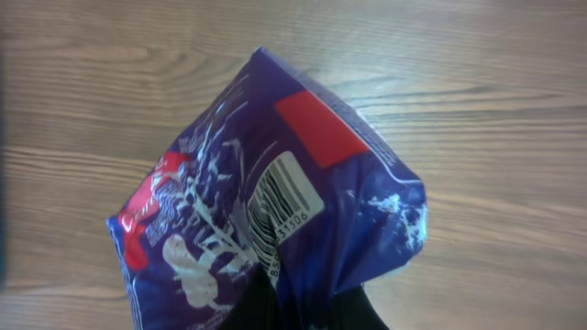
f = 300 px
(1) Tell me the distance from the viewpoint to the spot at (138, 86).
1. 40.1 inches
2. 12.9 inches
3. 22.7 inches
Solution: 2. 12.9 inches
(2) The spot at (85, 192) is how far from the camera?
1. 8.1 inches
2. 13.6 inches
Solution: 2. 13.6 inches
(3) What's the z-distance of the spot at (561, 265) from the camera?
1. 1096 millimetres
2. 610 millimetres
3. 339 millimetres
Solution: 3. 339 millimetres
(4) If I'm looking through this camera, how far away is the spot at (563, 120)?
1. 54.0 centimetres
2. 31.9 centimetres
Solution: 2. 31.9 centimetres
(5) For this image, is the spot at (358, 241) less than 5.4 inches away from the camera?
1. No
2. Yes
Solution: 2. Yes
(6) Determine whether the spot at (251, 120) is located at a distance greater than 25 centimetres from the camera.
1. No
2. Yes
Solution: 1. No
